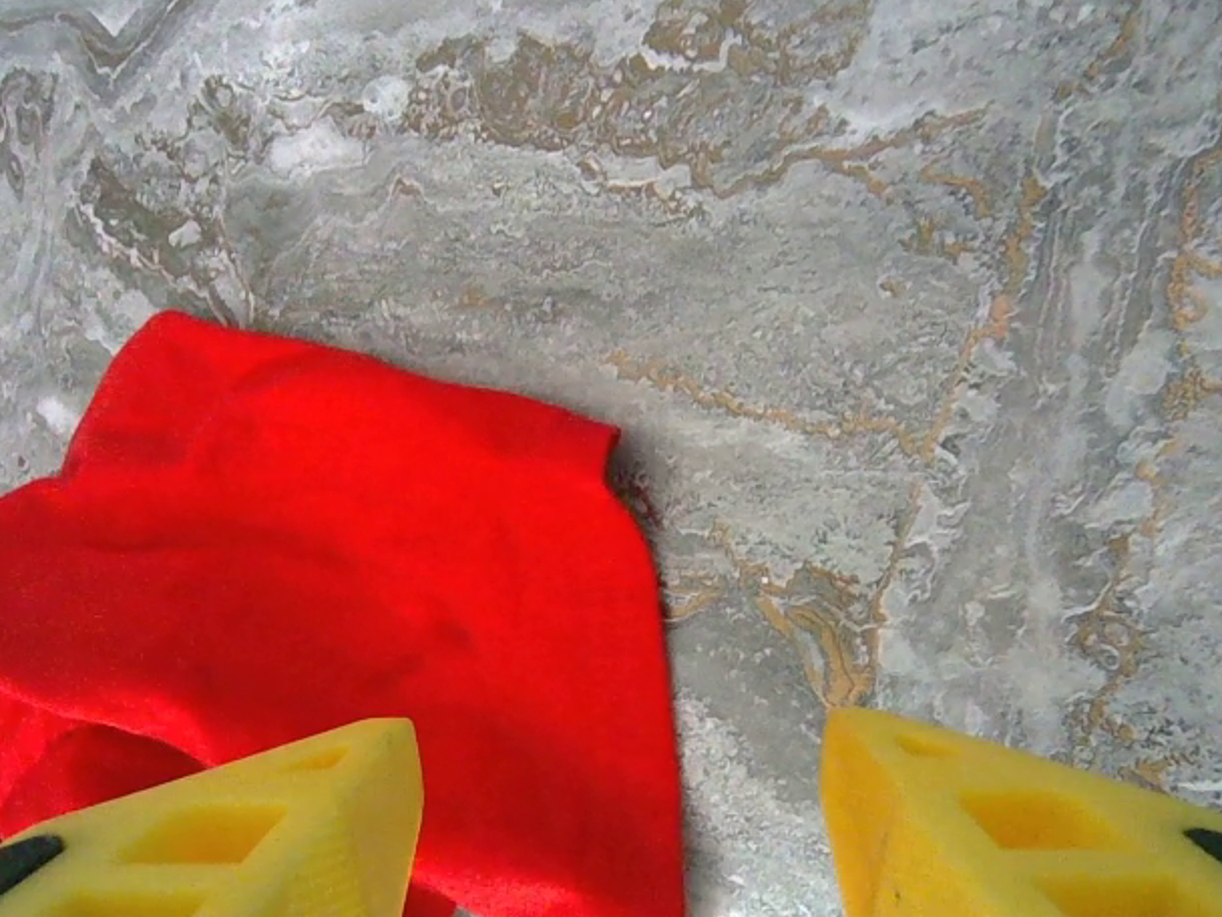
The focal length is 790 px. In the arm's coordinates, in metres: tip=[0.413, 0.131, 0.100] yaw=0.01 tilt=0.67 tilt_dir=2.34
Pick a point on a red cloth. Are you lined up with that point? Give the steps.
Red cloth: pixel (290, 541)
Where the gripper would land, going straight down: (806, 628)
Offset right in the image ≈ -0.133 m
Offset up in the image ≈ 0.016 m
Image right, in the arm's axes = (cos(yaw), sin(yaw)) = (cos(0.01), sin(0.01)) = (1.000, 0.010)
Image up, in the arm's axes = (-sin(yaw), cos(yaw)) = (-0.010, 1.000)
Move = offset right × image right + offset up × image up = -0.133 × (1.000, 0.010) + 0.016 × (-0.010, 1.000) = (-0.133, 0.015) m
New position = tip + move = (0.413, 0.131) + (-0.133, 0.015) = (0.280, 0.146) m
Distance to move = √((-0.133)² + 0.015²) = 0.134 m
Lined up (within 0.02 m)? 0.134 ≥ 0.02, so no
